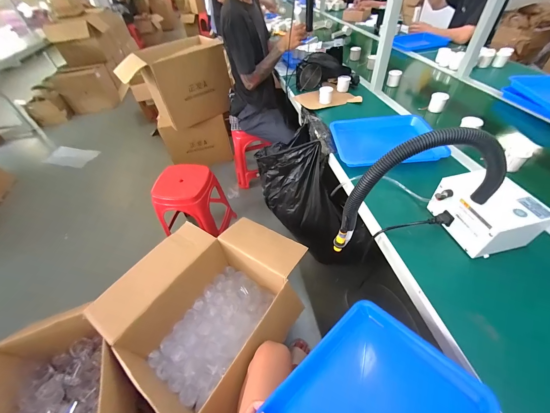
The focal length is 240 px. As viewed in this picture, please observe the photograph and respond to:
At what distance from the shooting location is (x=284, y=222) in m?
1.186

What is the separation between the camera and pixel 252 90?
1.313m

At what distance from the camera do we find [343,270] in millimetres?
1199

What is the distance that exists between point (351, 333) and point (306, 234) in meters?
0.684

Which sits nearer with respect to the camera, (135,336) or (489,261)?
(489,261)

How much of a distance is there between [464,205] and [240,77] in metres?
1.175

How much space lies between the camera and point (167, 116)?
1.626m

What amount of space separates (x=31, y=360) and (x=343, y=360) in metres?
1.087

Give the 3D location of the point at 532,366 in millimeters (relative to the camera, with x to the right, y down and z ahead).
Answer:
(457, 284, 420)

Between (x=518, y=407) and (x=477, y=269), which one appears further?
(x=477, y=269)

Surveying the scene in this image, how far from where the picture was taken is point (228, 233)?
99.5 centimetres

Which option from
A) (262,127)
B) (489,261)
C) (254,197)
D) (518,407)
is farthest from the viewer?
(254,197)

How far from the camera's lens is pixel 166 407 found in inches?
30.08

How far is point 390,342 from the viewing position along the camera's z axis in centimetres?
46.8

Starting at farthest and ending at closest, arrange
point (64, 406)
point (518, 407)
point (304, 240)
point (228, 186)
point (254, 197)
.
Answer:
point (228, 186) > point (254, 197) > point (304, 240) > point (64, 406) > point (518, 407)

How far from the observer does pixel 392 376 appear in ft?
1.474

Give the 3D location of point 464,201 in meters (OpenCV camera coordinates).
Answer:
(0.405, -0.012, 0.505)

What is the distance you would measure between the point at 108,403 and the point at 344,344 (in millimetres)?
741

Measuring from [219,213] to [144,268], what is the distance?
777 millimetres

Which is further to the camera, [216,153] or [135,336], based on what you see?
[216,153]

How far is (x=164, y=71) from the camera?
1.336 m

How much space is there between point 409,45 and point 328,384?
200.8 cm

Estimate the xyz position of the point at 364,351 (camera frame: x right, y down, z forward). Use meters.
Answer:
(0.183, 0.296, 0.484)
